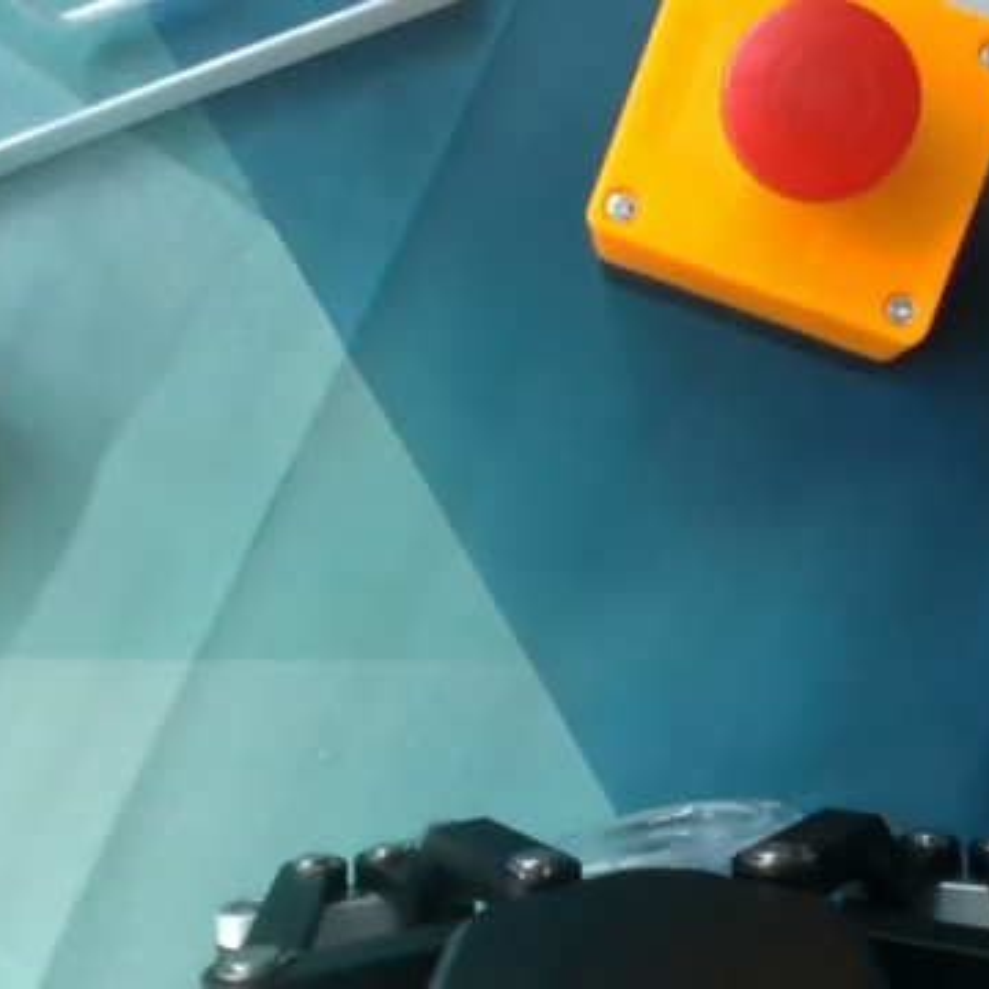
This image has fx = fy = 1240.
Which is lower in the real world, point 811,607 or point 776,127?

point 811,607

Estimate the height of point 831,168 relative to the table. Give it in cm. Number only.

8.5

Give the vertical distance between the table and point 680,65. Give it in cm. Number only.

6.4

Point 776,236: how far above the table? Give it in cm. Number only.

6.4

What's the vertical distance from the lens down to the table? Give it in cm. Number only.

32.7

